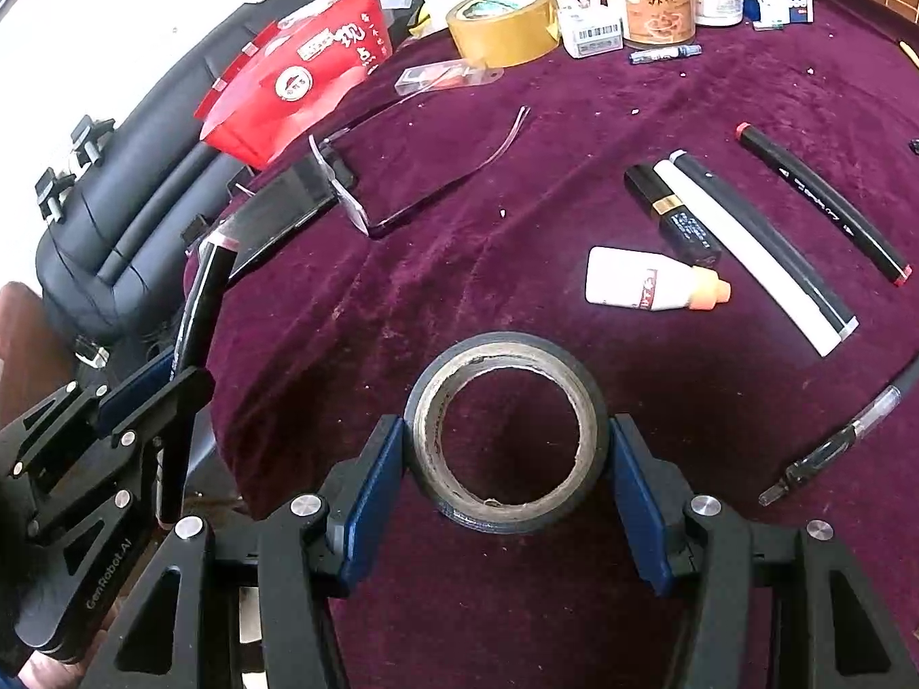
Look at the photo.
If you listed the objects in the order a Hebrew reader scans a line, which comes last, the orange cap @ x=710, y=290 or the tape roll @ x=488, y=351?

the tape roll

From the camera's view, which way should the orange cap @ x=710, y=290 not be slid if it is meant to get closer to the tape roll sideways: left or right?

right

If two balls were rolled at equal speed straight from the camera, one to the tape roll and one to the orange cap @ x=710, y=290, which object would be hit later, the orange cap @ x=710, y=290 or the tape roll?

the orange cap

